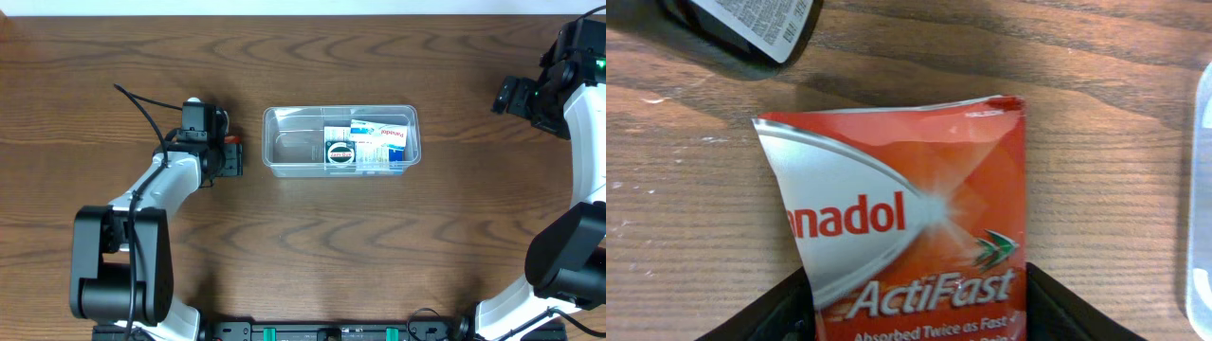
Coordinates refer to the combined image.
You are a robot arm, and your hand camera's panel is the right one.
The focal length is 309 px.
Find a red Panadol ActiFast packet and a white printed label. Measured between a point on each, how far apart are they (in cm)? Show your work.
Red Panadol ActiFast packet: pixel (909, 209), depth ≈ 7.4 cm
White printed label: pixel (749, 24), depth ≈ 7.1 cm
Difference in the image plane ≈ 5.7 cm
Depth difference = 7.4 − 7.1 = 0.3 cm
Total distance = √(difference in the image plane² + depth difference²) = √(5.7² + 0.3²) = 5.7 cm
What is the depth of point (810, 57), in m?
0.11
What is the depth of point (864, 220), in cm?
7.4
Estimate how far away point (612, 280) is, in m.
0.11
